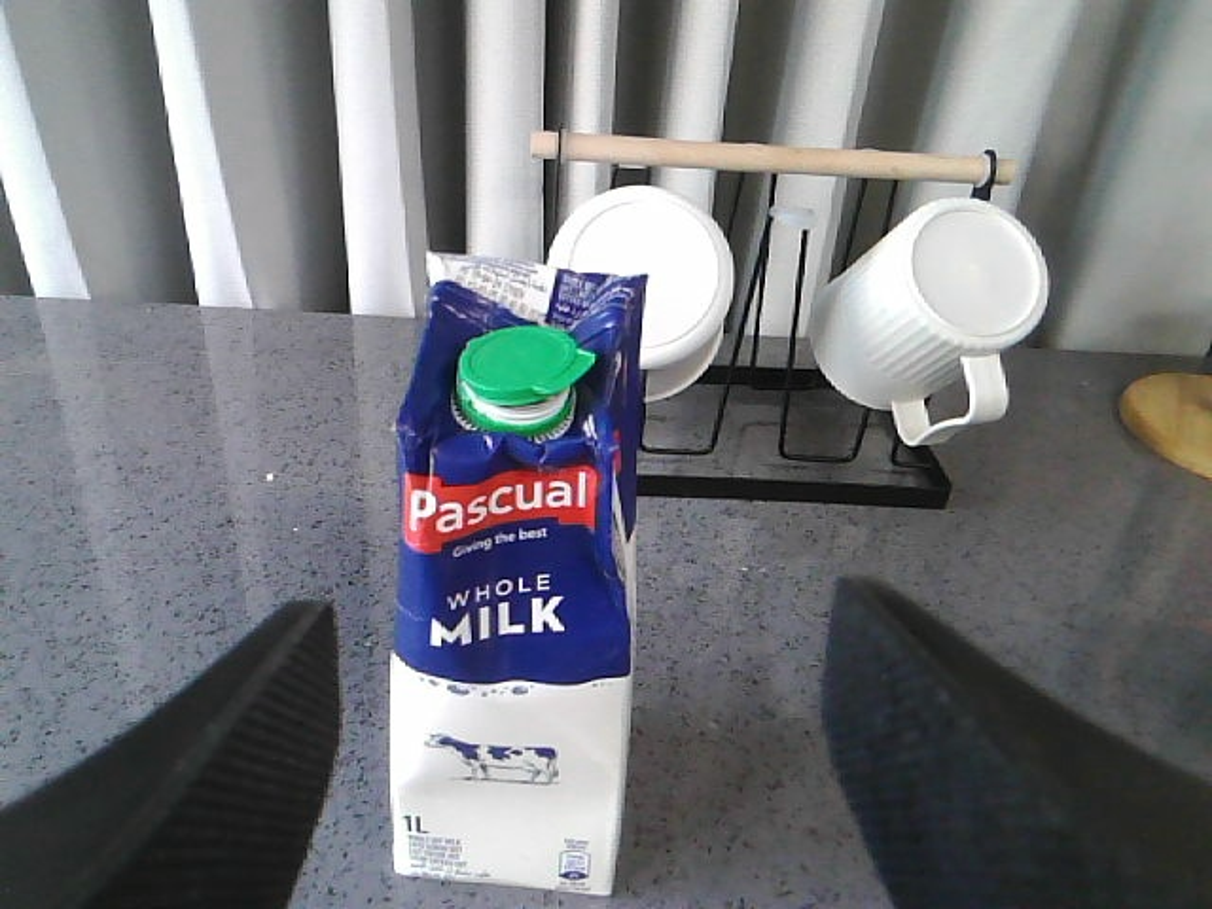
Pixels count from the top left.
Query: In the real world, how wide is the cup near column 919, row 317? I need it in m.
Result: 0.12m
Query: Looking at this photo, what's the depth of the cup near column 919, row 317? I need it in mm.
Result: 416mm
